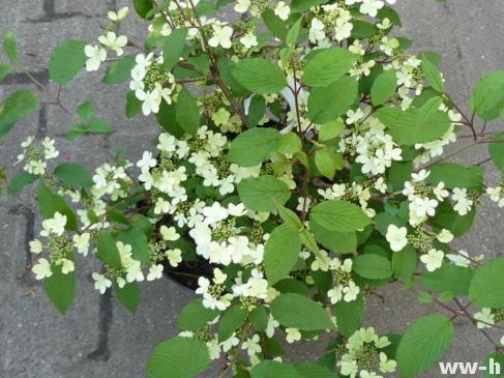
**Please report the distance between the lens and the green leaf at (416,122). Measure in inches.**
30.1 inches

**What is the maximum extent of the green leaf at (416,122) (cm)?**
5.1 centimetres

